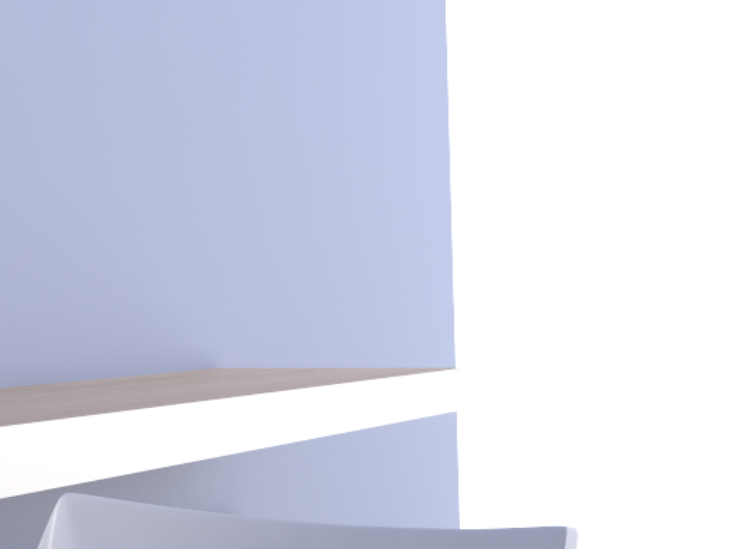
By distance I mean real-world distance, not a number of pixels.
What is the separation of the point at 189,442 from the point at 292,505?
100 cm

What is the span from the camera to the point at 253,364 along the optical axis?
2.17m

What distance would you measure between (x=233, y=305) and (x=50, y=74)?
0.53 meters

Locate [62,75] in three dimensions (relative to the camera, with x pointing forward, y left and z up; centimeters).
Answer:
(180, 43, 28)

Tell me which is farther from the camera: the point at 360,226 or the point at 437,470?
the point at 437,470

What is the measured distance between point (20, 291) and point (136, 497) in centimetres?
38

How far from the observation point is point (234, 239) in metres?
2.14

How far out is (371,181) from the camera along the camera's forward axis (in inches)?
100

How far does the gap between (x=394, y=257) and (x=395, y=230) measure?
2.2 inches

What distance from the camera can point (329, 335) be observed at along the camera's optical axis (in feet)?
7.83

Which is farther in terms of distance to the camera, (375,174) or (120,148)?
(375,174)

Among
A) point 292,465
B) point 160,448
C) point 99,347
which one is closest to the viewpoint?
point 160,448

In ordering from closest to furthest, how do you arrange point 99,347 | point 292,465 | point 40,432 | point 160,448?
point 40,432
point 160,448
point 99,347
point 292,465

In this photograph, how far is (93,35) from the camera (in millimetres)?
1864

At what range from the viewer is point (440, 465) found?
2764 mm

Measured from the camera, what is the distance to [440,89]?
9.28 ft

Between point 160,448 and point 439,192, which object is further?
point 439,192

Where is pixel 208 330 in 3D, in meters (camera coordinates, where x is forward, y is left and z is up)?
(2.07, 0.26, -0.09)

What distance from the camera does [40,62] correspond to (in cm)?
177

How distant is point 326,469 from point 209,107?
28.3 inches

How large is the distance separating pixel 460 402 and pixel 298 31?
0.85 meters

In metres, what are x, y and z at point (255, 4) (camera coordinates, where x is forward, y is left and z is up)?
(2.23, 0.19, 0.47)

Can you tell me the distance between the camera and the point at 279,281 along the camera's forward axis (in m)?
2.25
